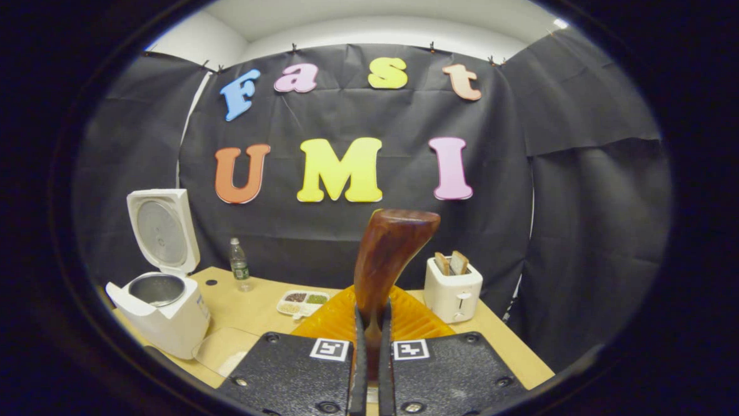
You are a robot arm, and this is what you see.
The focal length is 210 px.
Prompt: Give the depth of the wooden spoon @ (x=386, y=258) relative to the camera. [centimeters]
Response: Its depth is about 8.3 cm.

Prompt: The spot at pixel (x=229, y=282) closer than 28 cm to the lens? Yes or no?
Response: no

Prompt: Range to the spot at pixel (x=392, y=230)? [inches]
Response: It's roughly 3.2 in from the lens.

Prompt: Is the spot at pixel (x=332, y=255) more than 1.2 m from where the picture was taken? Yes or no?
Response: no

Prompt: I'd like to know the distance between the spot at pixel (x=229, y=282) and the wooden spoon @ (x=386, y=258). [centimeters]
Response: Around 83.8 cm.

